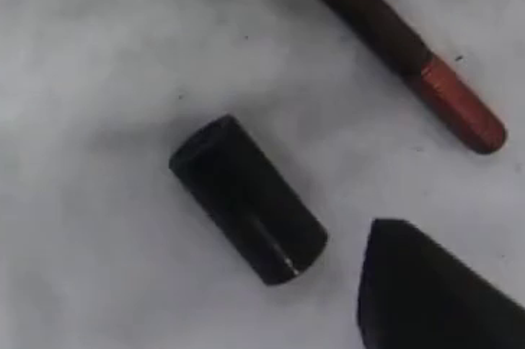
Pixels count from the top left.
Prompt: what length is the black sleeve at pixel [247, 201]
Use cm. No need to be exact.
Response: I'd guess 4 cm.

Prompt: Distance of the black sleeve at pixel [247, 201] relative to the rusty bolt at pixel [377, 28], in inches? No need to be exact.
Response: 2 in or so.

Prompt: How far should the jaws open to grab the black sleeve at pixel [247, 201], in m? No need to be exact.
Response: Somewhere near 0.02 m.

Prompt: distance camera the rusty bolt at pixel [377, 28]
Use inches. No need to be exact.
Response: Somewhere near 6 in.

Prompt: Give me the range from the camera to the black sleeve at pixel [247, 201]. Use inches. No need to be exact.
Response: Close to 6 in.

